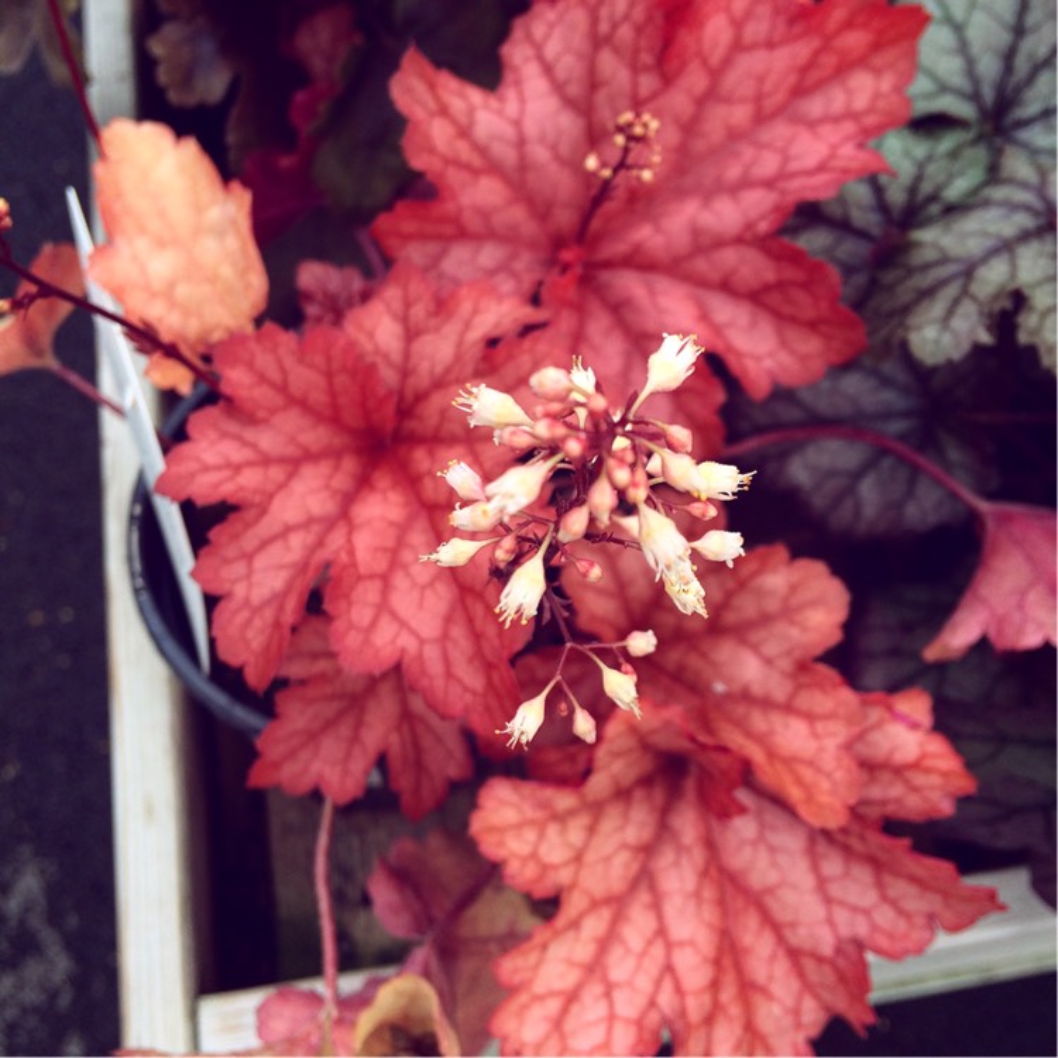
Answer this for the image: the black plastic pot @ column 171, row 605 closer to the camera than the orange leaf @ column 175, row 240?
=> No
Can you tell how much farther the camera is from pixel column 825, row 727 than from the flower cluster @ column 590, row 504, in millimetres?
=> Approx. 103 mm
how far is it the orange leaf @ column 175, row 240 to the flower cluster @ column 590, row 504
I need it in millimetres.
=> Approx. 157 mm
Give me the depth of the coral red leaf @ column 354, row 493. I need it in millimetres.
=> Approx. 374 mm
